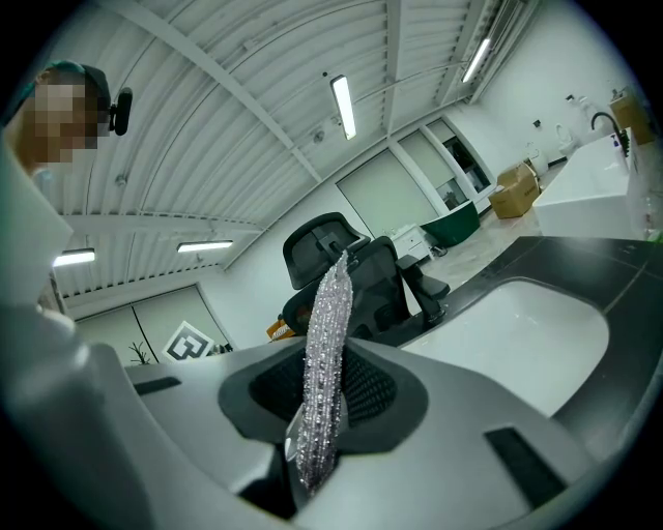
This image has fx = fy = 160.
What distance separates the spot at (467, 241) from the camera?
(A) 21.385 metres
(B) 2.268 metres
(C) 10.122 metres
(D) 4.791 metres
(B)
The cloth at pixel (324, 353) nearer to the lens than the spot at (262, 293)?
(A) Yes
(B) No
(A)
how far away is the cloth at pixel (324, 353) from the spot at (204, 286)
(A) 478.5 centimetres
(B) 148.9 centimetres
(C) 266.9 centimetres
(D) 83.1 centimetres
(A)
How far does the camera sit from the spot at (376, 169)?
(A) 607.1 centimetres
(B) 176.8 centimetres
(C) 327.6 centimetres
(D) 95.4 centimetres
(C)
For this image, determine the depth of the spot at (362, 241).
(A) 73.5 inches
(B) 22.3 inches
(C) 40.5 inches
(B)
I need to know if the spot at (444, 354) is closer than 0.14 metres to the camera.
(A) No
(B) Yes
(A)
